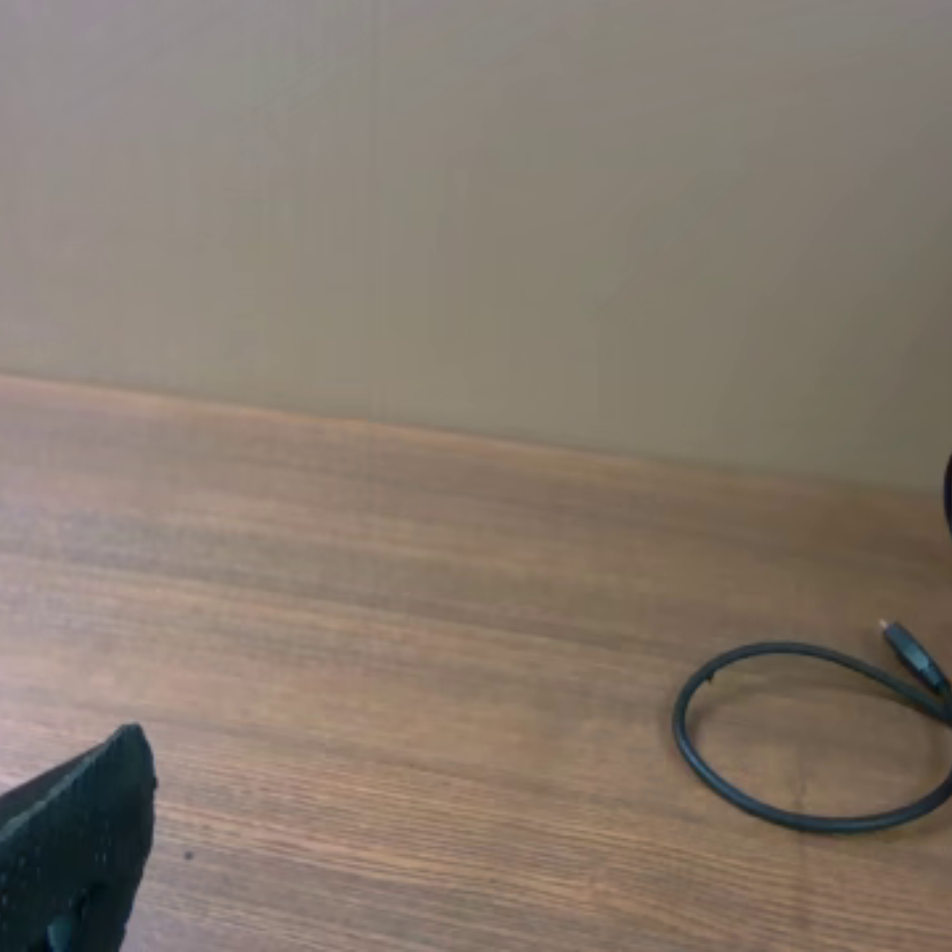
1. what depth is the small plug at (916, 659) at
In inches, please. Return JSON.
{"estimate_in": 16.4}
2. Must the jaws be moved left so they line up with the small plug at (916, 659)? Return JSON.
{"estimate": false}
